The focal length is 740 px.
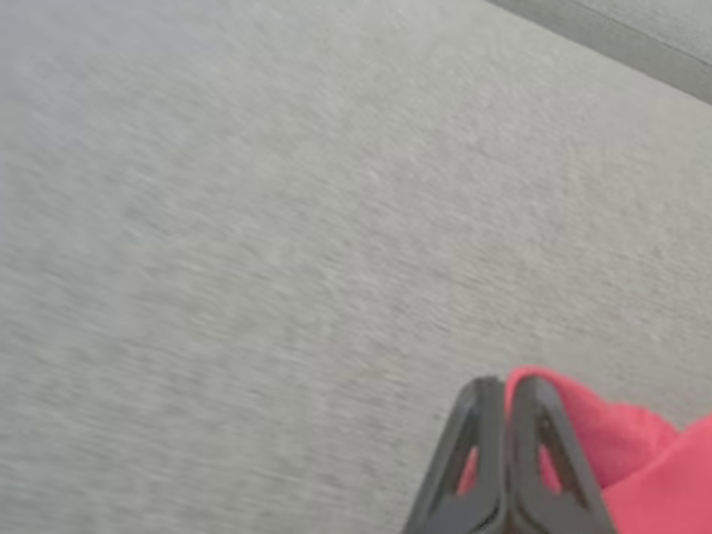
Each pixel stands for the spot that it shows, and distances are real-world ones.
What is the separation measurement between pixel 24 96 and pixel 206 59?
0.05m

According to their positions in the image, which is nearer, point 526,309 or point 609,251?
point 526,309

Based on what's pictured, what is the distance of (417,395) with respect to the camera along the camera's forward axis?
0.17 meters

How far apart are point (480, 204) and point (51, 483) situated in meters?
0.14

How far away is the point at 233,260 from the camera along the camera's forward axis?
186mm

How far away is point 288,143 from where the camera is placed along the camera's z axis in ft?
0.72

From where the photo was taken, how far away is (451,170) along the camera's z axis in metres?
0.23

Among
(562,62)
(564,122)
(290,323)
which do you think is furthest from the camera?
(562,62)

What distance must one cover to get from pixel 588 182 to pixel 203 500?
0.556 ft

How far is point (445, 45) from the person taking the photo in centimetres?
29.3

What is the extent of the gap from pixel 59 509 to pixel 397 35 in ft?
0.69

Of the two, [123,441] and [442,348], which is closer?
[123,441]

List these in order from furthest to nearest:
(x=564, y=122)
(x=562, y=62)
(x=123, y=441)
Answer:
1. (x=562, y=62)
2. (x=564, y=122)
3. (x=123, y=441)

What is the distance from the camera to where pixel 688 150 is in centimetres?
29.4

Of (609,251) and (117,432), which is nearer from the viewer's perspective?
(117,432)

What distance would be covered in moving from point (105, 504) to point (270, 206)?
8.7 cm

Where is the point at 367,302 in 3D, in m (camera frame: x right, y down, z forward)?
(0.003, 0.009, 0.186)

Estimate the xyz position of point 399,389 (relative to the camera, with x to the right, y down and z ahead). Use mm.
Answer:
(10, 28, 171)

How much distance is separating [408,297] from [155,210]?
6.4 centimetres

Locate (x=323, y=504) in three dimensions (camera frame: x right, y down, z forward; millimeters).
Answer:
(-7, 48, 149)

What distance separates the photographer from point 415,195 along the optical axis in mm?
219

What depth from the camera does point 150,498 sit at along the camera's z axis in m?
0.14

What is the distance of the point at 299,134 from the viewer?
22.5 centimetres
